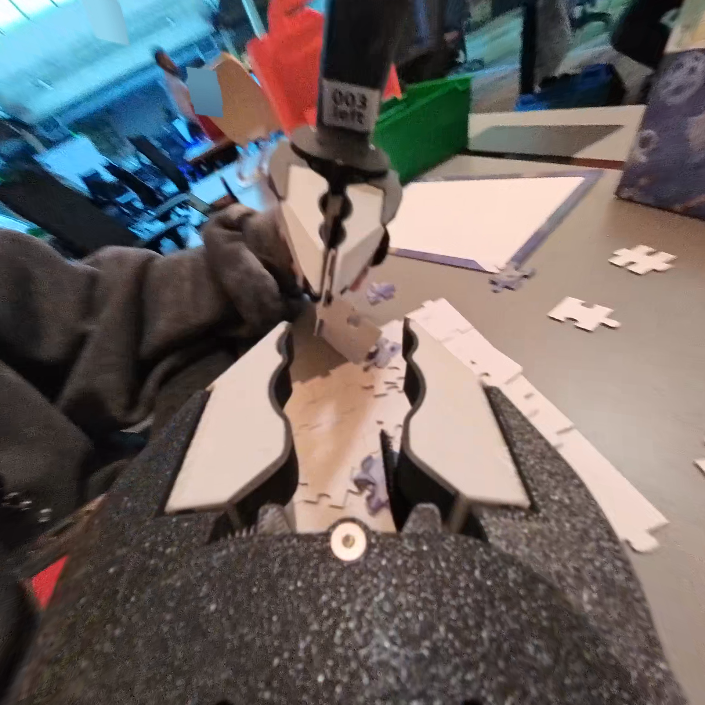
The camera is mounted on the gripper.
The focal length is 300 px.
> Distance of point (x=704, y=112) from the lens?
It's about 23.1 cm away.
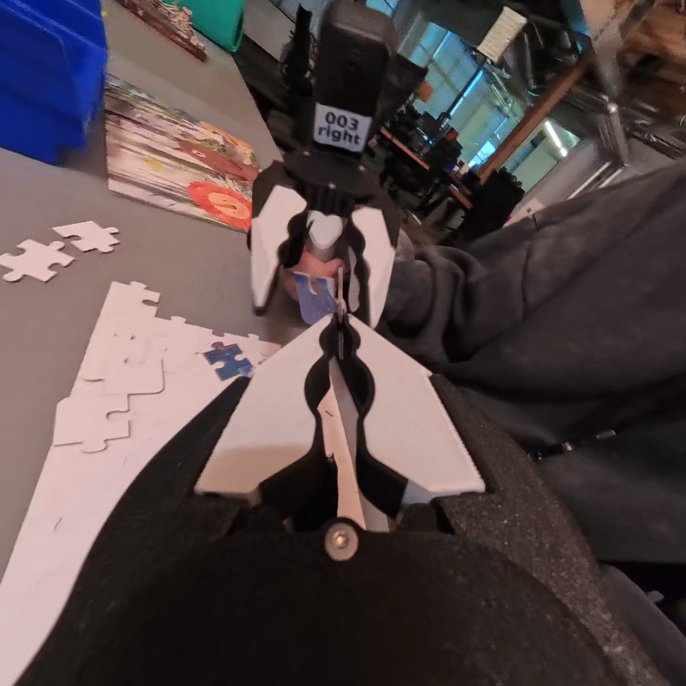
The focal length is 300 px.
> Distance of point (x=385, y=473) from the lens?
It's about 6.8 cm away.
